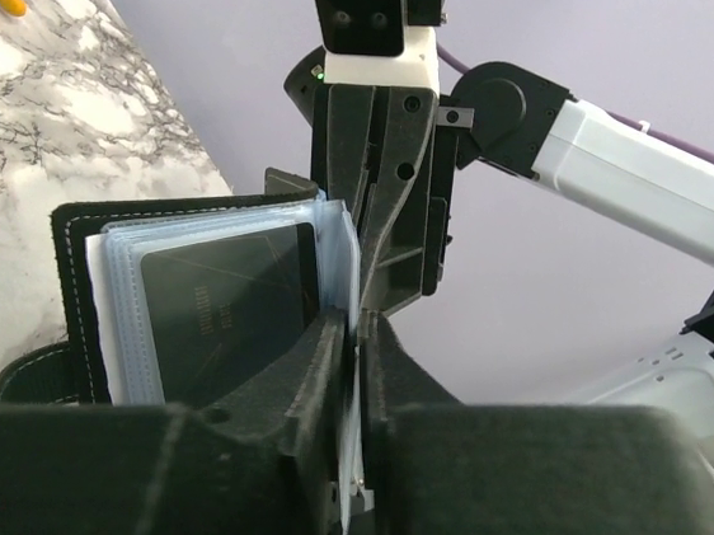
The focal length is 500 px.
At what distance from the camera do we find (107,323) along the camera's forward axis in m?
0.14

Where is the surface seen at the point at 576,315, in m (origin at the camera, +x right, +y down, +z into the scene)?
(0.289, 0.064, 0.645)

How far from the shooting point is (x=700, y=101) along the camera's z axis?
51.8cm

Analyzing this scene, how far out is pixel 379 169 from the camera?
8.89 inches

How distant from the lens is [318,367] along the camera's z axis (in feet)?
0.32

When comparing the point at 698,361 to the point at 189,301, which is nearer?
the point at 189,301

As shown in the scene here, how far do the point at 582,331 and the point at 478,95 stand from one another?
46.9cm

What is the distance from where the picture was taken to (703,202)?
0.952 ft

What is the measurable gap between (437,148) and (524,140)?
72 millimetres

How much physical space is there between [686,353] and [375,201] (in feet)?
0.85

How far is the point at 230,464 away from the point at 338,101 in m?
0.21

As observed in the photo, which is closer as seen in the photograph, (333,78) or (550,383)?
(333,78)

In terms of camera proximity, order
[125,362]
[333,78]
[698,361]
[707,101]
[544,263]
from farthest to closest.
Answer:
[544,263]
[707,101]
[698,361]
[333,78]
[125,362]

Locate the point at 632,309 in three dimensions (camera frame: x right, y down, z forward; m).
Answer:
(0.359, 0.055, 0.633)

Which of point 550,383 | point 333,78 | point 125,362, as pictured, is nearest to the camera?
point 125,362

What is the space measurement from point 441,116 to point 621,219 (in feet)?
0.48

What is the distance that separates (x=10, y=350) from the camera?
25.1 centimetres

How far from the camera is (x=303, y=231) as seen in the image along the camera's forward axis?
163 mm

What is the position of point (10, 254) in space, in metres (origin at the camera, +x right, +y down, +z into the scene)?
(-0.188, -0.007, 0.275)

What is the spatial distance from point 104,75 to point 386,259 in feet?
1.17

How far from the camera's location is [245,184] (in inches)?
24.05

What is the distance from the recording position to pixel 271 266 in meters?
0.16

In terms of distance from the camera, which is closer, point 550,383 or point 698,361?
point 698,361
